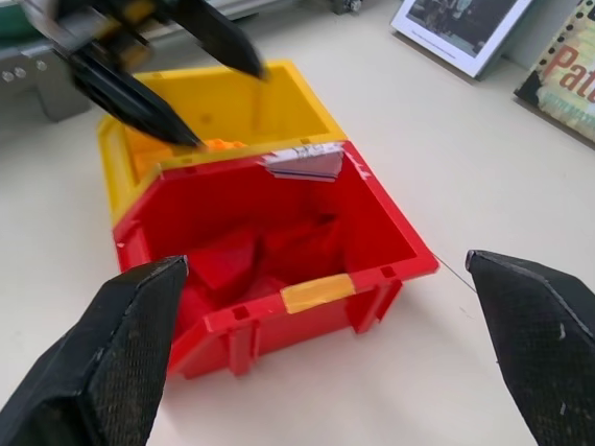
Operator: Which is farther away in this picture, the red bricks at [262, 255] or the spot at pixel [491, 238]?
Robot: The spot at pixel [491, 238]
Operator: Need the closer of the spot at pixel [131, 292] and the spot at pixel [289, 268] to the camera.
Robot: The spot at pixel [131, 292]
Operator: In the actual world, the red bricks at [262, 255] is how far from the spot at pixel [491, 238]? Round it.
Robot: 0.21 metres
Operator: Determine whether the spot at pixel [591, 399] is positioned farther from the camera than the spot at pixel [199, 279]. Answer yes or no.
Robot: No
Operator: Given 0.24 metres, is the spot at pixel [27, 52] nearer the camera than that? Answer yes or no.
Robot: No
